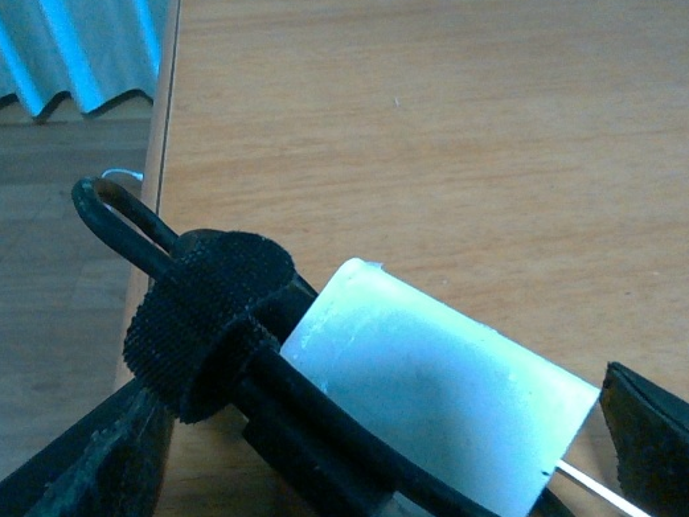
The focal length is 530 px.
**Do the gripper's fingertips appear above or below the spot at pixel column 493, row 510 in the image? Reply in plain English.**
In the image, the gripper's fingertips are above the spot at pixel column 493, row 510.

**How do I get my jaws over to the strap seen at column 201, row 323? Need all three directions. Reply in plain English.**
2.5 centimetres to the left, 3.1 centimetres up and 2.1 centimetres back, relative to the hand.

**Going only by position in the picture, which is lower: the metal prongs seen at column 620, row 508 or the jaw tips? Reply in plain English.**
The metal prongs seen at column 620, row 508 is lower in the picture.

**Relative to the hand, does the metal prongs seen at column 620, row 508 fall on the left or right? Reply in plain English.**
It's right for the metal prongs seen at column 620, row 508.

